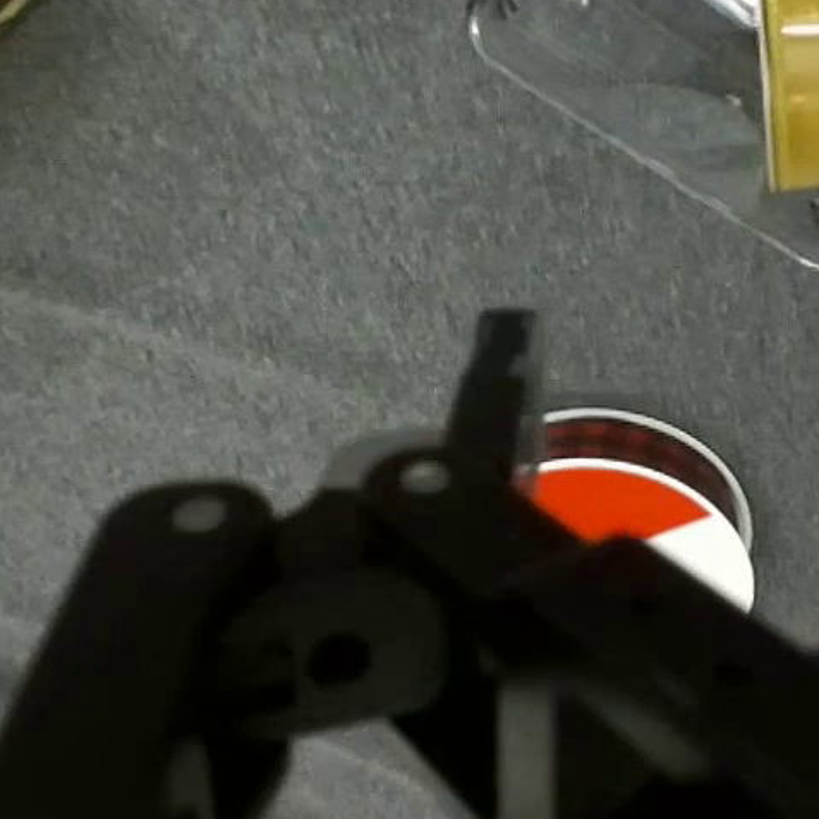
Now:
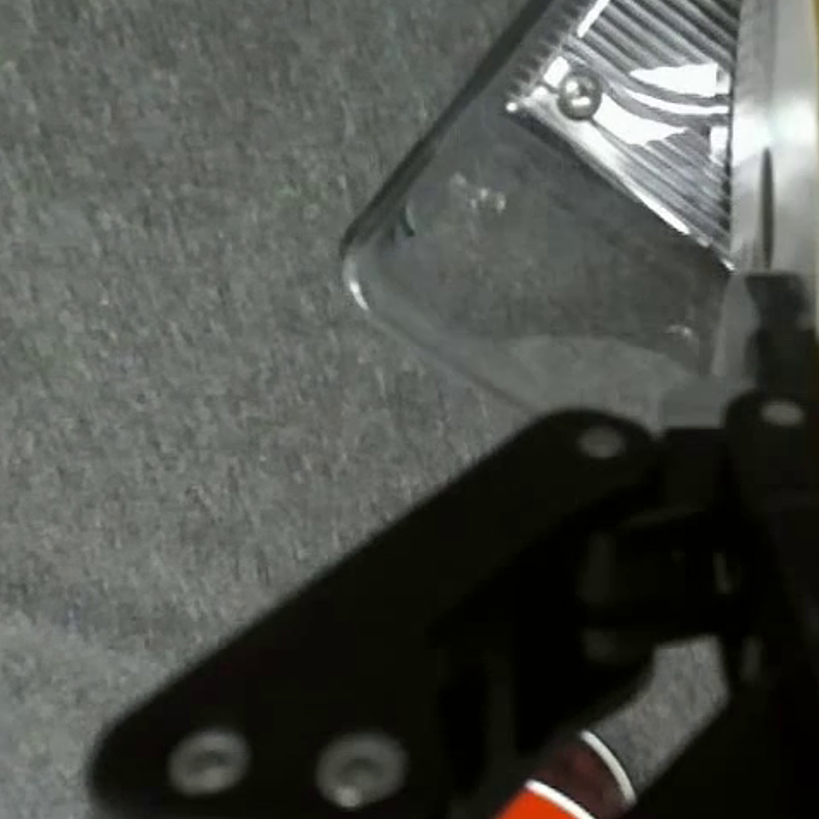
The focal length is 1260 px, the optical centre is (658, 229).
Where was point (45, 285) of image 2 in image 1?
[281, 97]
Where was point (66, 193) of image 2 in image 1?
[296, 22]
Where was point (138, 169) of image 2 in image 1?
[350, 0]
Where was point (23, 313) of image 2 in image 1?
[265, 120]
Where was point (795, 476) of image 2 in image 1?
on the gripper
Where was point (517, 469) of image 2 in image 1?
on the gripper
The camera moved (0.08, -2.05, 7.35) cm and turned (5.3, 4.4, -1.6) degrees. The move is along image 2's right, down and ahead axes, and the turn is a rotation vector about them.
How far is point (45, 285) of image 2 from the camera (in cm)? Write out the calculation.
In image 1: (281, 97)
Lens distortion: small
Corrected for the turn = (281, 97) rotated by (-5.3, -4.4, 1.6) degrees = (178, 200)
Shift in x = 178 − 45 = 133 px
Pixels from centre = 178 − 658 = -480 px
Depth = (focal length × move right − pixels from centre × move ahead) / shift = (1260 × 0.08 − (-480) × 7.35) / 133 = (100.8 − (-3528)) / 133 = 3628.8 / 133 = 27.3 cm
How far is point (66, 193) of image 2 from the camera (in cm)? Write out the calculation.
In image 1: (296, 22)
Lens distortion: small
Corrected for the turn = (296, 22) rotated by (-5.3, -4.4, 1.6) degrees = (198, 125)
Shift in x = 198 − 66 = 132 px
Pixels from centre = 198 − 658 = -460 px
Depth = (focal length × move right − pixels from centre × move ahead) / shift = (1260 × 0.08 − (-460) × 7.35) / 132 = (100.8 − (-3381)) / 132 = 3481.8 / 132 = 26.4 cm
